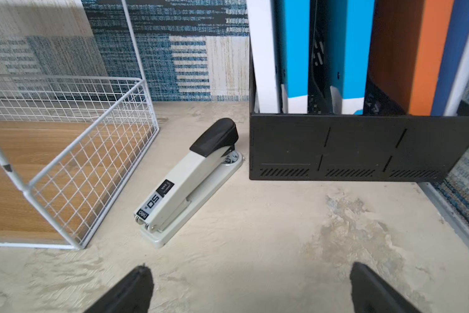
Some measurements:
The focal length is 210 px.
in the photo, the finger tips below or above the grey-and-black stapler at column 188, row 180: below
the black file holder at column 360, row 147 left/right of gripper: right
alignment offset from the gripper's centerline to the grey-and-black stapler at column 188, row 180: 6.7 cm to the left / 3.1 cm down
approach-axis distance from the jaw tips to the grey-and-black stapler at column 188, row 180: 12.6 cm
